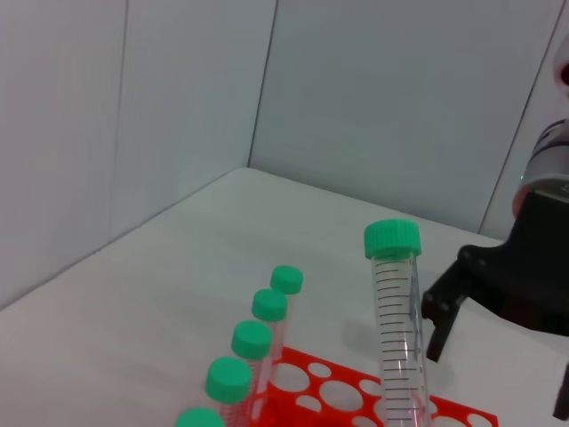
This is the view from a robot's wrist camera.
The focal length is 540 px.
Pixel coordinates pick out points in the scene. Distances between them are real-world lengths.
est. distance the spot at x=467, y=223 to the spot at x=566, y=249: 0.484 metres
lens-to-spot at x=280, y=45 distance: 0.825 metres
the spot at x=467, y=223 depth from viewpoint: 0.835 metres
distance the spot at x=280, y=45 to the spot at x=43, y=94: 0.486 metres
the spot at x=395, y=90 distance from the spot at x=369, y=347: 0.437 metres
nearest to cam (the spot at x=369, y=347|the spot at x=138, y=217): the spot at x=369, y=347
distance camera to the spot at x=395, y=90: 0.796 metres
the spot at x=43, y=94 distance from lens: 0.404 metres
